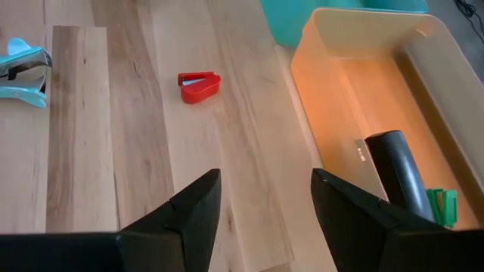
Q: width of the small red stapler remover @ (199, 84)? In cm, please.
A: Just about 3.5 centimetres.
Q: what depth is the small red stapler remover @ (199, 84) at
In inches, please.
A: The depth is 8.9 inches.
